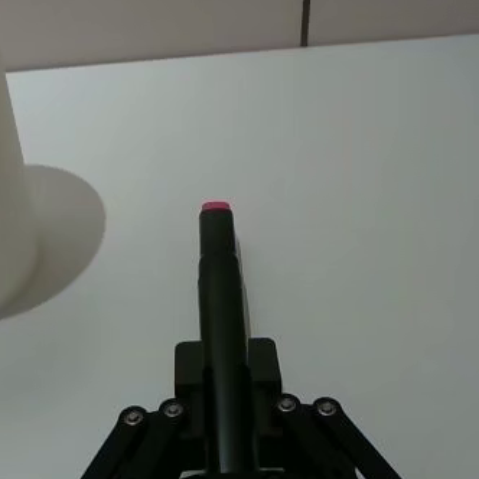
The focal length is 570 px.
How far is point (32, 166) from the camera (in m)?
0.289
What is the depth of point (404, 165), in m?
0.274
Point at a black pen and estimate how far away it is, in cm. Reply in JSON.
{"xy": [217, 274], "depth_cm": 17.9}
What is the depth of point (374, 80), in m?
0.336
